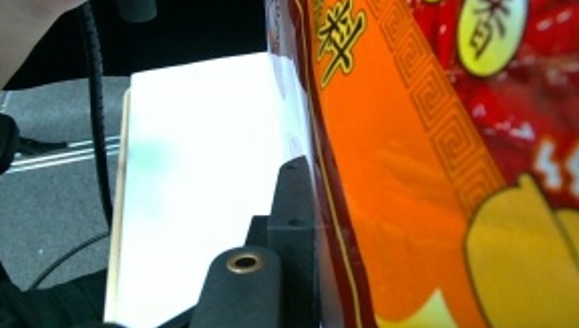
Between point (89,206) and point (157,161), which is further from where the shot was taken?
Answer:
point (89,206)
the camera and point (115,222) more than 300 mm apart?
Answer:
yes
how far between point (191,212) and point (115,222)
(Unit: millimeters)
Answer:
64
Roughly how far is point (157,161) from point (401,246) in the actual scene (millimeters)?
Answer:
382
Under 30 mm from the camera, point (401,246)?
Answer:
no
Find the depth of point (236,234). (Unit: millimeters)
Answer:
354
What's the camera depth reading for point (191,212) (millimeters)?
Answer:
374
